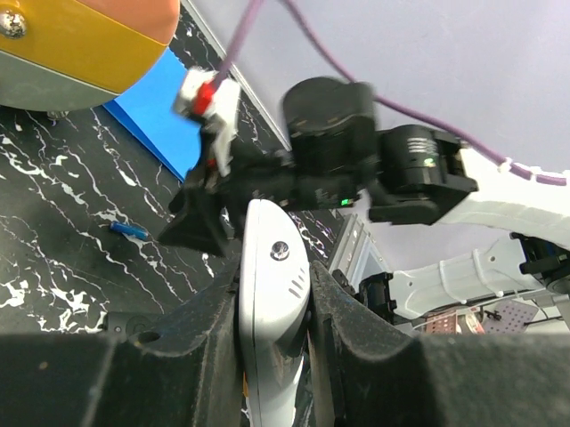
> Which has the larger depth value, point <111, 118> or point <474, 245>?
point <474, 245>
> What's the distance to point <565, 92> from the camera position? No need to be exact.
roughly 0.61m
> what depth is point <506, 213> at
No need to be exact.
roughly 0.34m
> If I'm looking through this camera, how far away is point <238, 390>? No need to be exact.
roughly 0.11m
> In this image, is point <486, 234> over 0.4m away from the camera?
yes
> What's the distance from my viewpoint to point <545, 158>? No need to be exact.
roughly 0.68m
